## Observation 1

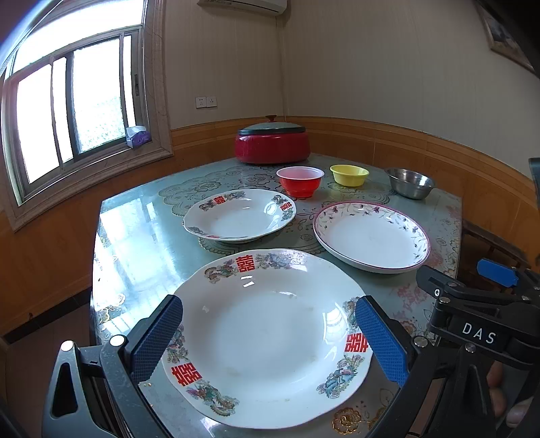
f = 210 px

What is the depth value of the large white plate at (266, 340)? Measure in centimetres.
19.5
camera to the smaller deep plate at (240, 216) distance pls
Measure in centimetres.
40.7
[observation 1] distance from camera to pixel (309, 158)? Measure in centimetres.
87.1
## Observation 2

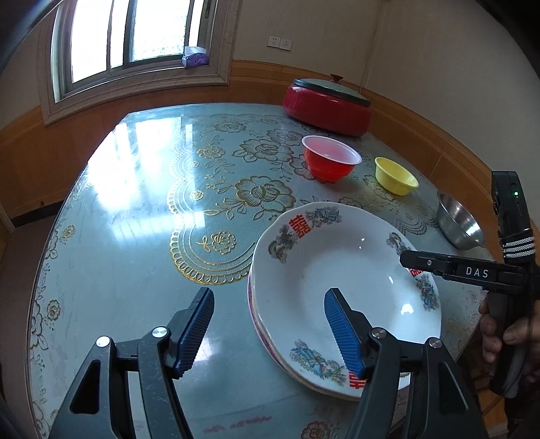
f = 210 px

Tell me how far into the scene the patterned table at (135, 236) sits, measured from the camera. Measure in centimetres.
21.8
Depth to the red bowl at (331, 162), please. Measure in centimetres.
31.7
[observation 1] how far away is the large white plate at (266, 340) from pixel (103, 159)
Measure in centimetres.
148.1
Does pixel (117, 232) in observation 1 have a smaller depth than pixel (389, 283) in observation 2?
No
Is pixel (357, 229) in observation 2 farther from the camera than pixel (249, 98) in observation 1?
No
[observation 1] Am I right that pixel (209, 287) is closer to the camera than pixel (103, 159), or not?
Yes
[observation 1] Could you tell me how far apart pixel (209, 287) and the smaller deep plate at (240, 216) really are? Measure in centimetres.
20.8
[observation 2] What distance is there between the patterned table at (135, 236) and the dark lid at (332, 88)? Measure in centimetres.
65.5
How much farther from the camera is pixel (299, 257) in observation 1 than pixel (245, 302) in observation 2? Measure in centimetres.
5.4
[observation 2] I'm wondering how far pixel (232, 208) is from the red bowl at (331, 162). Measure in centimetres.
17.9
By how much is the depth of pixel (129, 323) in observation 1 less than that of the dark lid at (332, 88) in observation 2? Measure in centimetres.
30.6
